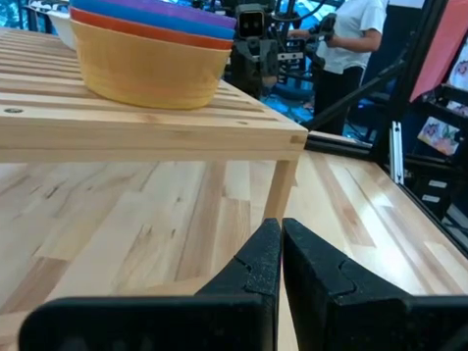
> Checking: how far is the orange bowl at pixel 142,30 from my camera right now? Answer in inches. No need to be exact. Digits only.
8
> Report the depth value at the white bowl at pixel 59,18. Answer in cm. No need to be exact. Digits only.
33
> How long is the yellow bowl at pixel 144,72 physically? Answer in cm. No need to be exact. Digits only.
10
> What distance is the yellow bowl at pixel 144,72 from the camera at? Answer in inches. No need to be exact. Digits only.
8
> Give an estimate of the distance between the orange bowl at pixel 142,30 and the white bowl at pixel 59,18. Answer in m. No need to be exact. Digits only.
0.21
